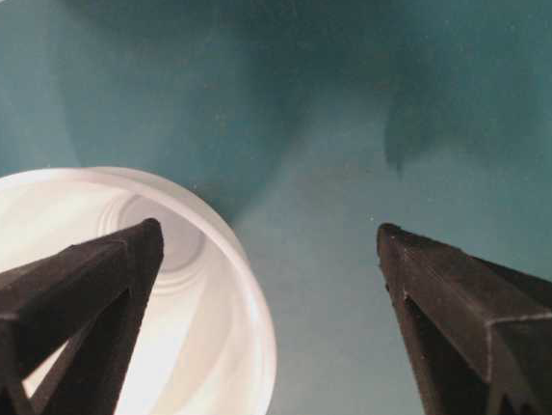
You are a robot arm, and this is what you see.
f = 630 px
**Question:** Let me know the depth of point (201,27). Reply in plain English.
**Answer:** Its depth is about 188 mm.

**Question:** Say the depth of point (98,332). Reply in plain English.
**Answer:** The camera is 123 mm from point (98,332).

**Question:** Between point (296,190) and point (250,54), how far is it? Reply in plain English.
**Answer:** It's about 45 mm.

